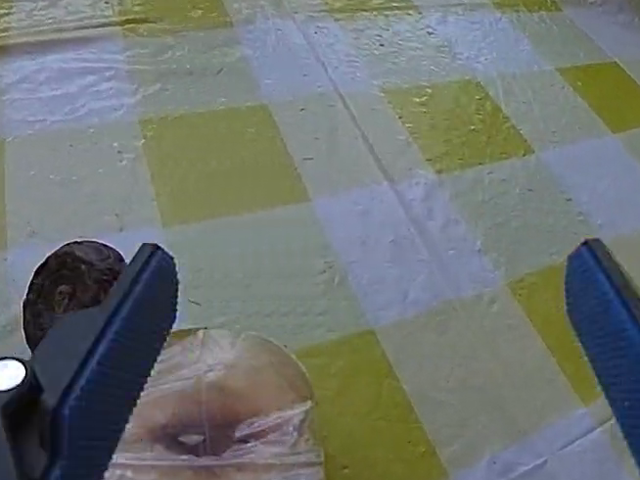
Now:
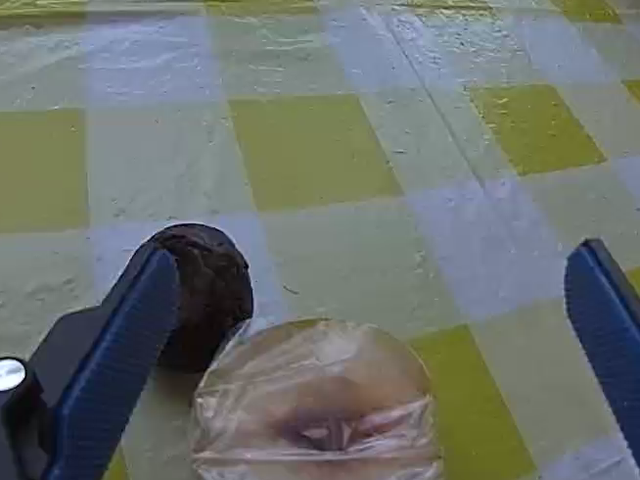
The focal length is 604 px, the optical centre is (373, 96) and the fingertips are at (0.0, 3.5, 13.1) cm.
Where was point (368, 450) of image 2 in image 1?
[243, 456]
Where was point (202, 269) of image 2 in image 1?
[87, 283]
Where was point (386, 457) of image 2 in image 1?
[261, 463]
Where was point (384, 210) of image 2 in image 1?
[290, 217]
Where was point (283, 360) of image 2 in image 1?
[162, 368]
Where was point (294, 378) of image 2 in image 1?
[172, 386]
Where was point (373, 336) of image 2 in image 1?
[252, 343]
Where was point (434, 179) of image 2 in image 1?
[343, 183]
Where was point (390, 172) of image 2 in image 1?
[298, 179]
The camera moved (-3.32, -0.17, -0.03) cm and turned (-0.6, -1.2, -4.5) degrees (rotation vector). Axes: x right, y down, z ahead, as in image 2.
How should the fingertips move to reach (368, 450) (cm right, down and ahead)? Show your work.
In image 1: (243, 456)
Lens distortion: too large to triangulate
Depth by eye ~ 12.4 cm
Right of the camera ~ -0.1 cm
Down from the camera ~ 8.3 cm
Offset = (right, down, depth) - fingertips = (-0.1, 8.3, 12.4) - (0.0, 3.5, 13.1) = (-0.1, 4.8, -0.7) cm
Is that point where the fingertips would close? no
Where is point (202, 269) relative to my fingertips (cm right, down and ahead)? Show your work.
In image 1: (87, 283)
Lens distortion: too large to triangulate
Depth by eye ~ 14.6 cm
Right of the camera ~ -4.4 cm
Down from the camera ~ 4.4 cm
Offset = (right, down, depth) - fingertips = (-4.4, 4.4, 14.6) - (0.0, 3.5, 13.1) = (-4.4, 0.9, 1.5) cm
Is that point where the fingertips would close? maybe
